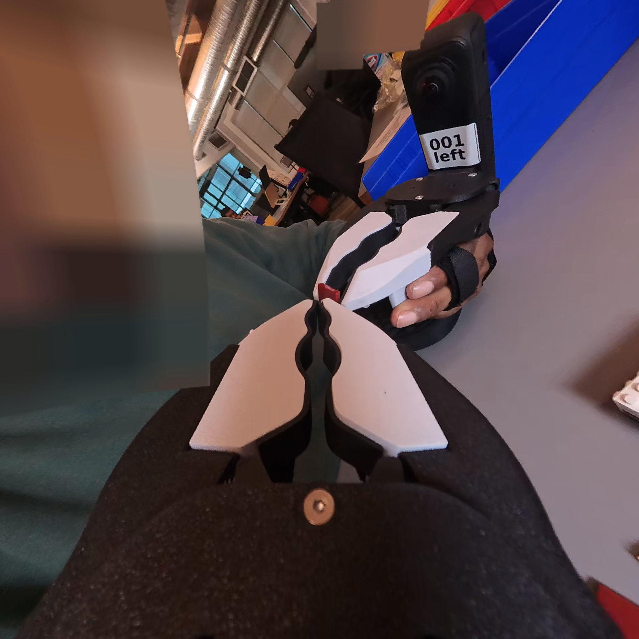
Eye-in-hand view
[request] Is it the case that the spot at pixel <78, 537> is closer to the camera than the spot at pixel <431, 331>? Answer in JSON.
[reply] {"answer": true}
[request] Which is the far one, the spot at pixel <626, 5> or the spot at pixel <534, 356>? Answer in JSON.
[reply] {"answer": "spot at pixel <626, 5>"}
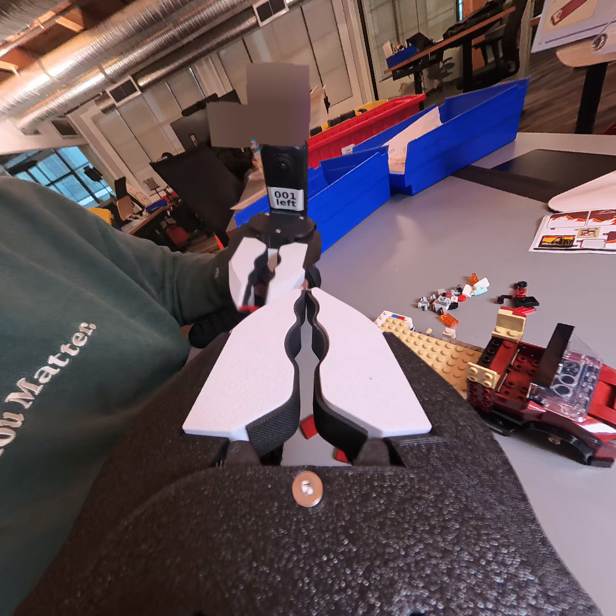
[request] Is it the case that the spot at pixel <316, 152> is closer to the camera than the spot at pixel <82, 477>? Answer in JSON.
[reply] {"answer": false}
[request] Which is the far one, the spot at pixel <123, 340> or the spot at pixel <64, 321>? Answer in JSON.
[reply] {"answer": "spot at pixel <123, 340>"}
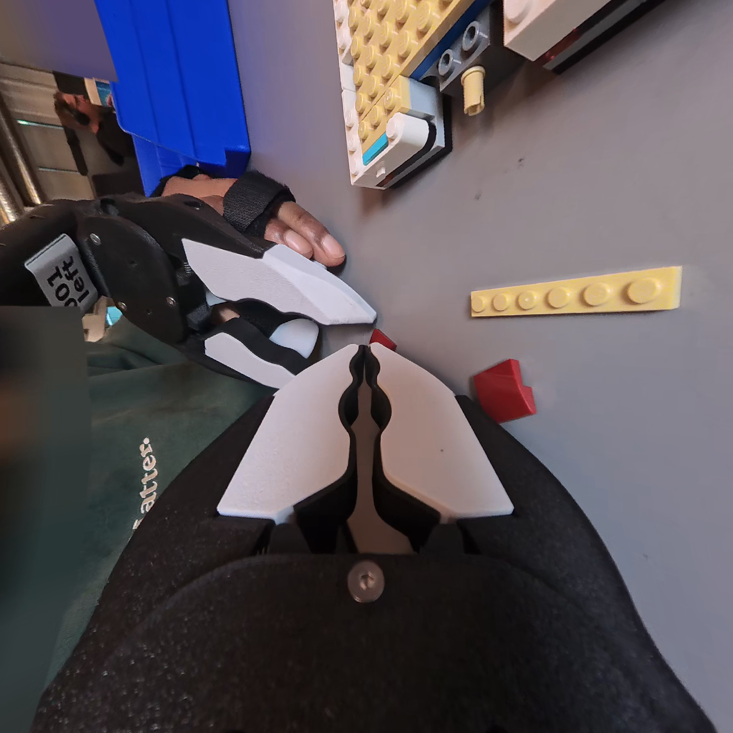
[request] Is it the case that the spot at pixel <127, 714> is closer to the camera than the spot at pixel <517, 499>? Answer in JSON.
[reply] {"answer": true}
[request] Which is the far one, the spot at pixel <110, 176> or the spot at pixel <410, 533>? Answer in JSON.
[reply] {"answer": "spot at pixel <110, 176>"}
